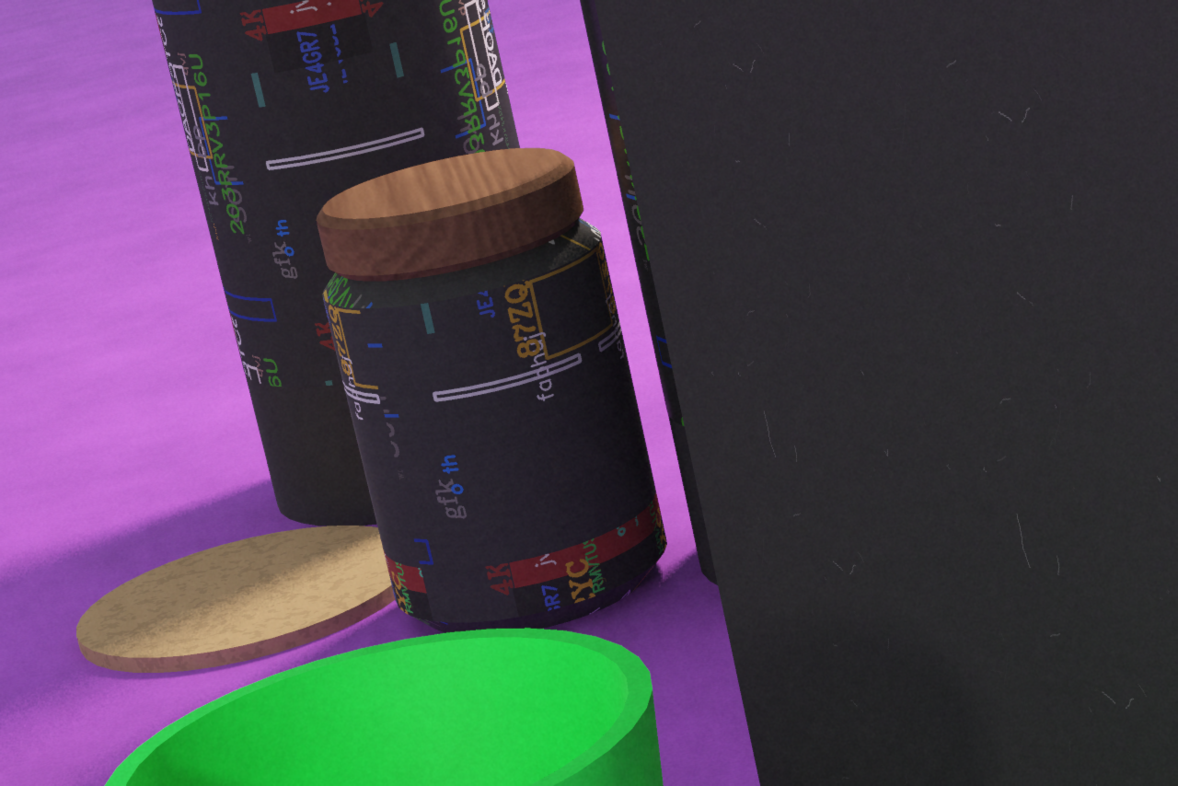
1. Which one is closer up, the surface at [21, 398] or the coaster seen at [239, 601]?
The coaster seen at [239, 601] is nearer.
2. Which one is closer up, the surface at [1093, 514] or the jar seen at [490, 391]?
The surface at [1093, 514] is nearer.
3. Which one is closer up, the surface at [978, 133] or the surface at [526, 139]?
The surface at [978, 133] is nearer.
